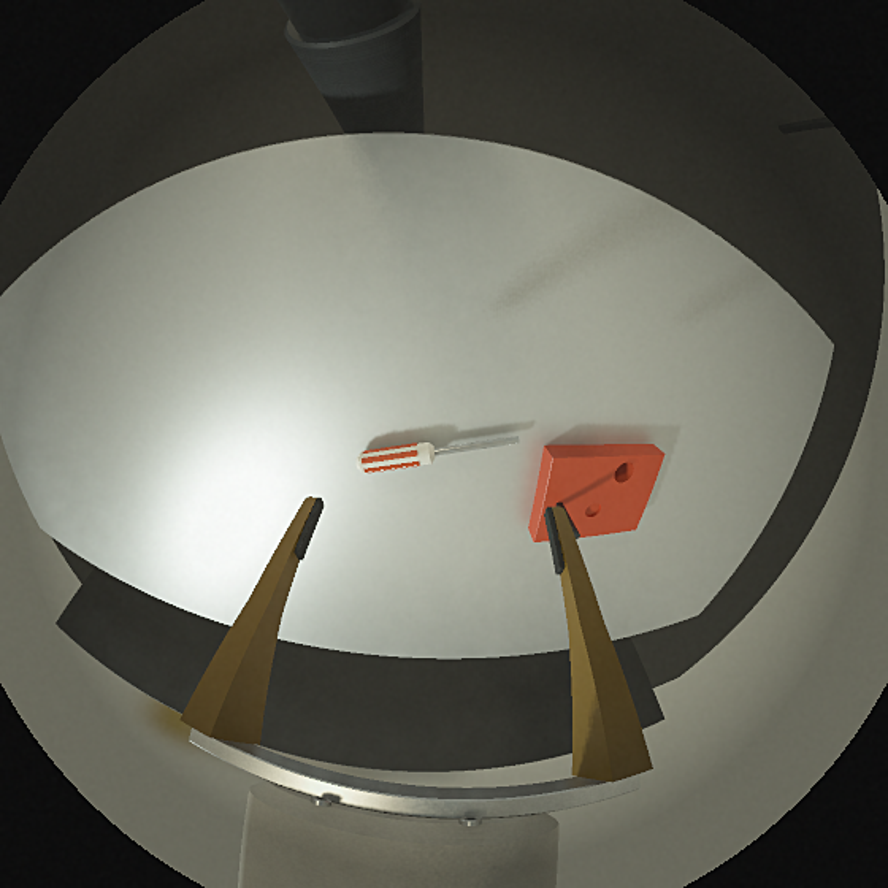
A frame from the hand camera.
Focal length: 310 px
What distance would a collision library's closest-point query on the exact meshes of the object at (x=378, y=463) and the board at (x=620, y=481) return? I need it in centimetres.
2 cm
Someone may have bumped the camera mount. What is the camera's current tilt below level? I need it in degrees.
63°
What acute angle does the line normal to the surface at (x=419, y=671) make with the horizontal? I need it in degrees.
0°
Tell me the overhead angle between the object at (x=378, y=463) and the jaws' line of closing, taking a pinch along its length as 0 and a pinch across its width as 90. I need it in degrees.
9°
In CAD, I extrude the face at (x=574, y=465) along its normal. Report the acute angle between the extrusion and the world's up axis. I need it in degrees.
2°
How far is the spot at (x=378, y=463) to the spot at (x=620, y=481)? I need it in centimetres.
17 cm
